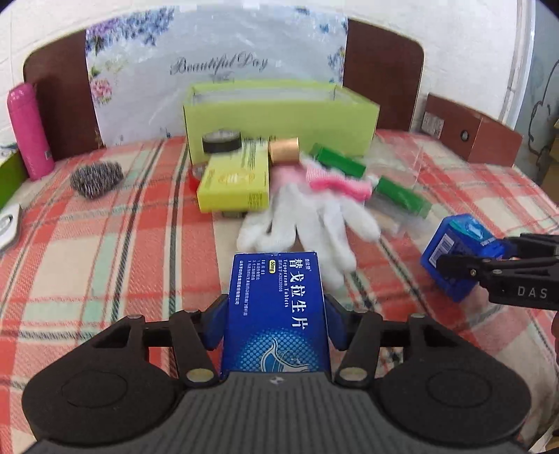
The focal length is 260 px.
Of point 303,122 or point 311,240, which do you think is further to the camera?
point 303,122

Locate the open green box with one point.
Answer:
[280, 112]

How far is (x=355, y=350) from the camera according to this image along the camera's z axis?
72 mm

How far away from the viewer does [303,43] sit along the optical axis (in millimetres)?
378

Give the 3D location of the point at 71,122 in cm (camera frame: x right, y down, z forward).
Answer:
(-39.8, -22.1, 35.0)

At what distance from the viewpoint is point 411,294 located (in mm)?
206

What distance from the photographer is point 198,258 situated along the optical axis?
22.6cm

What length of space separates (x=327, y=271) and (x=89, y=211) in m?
0.28

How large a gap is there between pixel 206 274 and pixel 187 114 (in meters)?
0.20

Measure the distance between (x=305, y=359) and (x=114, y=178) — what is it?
0.32m

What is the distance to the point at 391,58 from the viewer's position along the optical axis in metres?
0.42

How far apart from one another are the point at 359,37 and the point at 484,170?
1.318 ft

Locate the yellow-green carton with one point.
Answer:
(234,182)

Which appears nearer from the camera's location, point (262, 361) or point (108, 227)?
point (262, 361)

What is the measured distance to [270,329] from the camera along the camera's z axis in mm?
125

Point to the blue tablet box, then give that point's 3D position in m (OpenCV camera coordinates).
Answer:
(276,307), at (0.000, 0.038, 0.135)

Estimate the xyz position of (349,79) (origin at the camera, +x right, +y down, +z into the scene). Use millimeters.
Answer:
(150, -319, 444)

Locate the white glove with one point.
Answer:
(304, 224)

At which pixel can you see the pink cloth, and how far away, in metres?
[335, 182], 0.240 metres

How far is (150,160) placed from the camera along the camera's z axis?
35.1 centimetres

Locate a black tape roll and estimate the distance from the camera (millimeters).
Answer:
(222, 141), 280 millimeters

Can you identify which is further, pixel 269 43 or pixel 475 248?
pixel 269 43

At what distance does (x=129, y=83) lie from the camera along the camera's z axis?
13.64 inches
